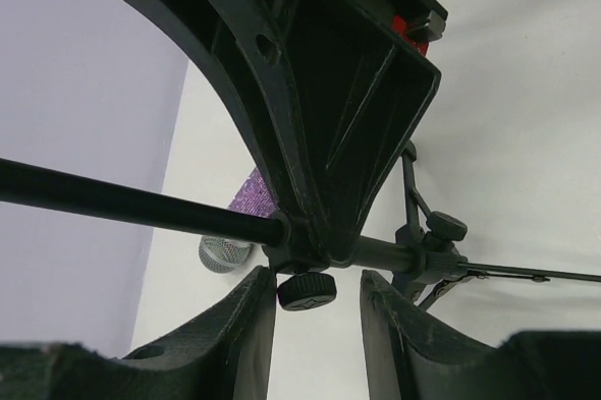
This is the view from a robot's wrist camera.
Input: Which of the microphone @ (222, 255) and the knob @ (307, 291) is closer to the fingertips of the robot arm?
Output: knob
